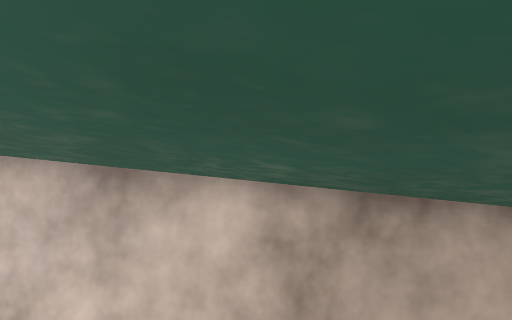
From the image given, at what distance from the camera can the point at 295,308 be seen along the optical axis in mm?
680

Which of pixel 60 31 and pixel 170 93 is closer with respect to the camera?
pixel 60 31

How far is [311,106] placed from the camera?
10.16 inches

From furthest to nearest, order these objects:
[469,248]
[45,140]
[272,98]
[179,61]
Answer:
1. [469,248]
2. [45,140]
3. [272,98]
4. [179,61]

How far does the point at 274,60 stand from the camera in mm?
195

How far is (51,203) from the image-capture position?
778mm

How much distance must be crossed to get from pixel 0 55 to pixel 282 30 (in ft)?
0.51

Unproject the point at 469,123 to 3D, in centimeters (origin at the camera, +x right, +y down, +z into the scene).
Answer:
(11.7, -2.0, 25.4)

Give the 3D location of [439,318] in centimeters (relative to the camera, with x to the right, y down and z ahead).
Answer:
(25.6, 22.1, 64.4)

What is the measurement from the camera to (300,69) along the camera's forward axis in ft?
0.66

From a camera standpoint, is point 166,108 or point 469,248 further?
point 469,248

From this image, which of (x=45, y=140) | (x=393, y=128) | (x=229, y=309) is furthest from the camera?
(x=229, y=309)

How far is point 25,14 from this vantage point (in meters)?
0.18

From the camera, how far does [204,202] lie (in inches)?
28.78

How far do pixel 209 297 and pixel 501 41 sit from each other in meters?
0.62

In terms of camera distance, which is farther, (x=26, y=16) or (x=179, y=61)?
(x=179, y=61)

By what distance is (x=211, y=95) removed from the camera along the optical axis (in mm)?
260

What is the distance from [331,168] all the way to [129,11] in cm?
34.8

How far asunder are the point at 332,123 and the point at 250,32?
0.438 feet

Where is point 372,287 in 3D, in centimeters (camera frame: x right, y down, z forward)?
(16.8, 18.4, 66.6)

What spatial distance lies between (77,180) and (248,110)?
0.58 metres

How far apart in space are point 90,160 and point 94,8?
56.9 cm

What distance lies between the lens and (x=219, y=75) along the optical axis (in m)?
0.22
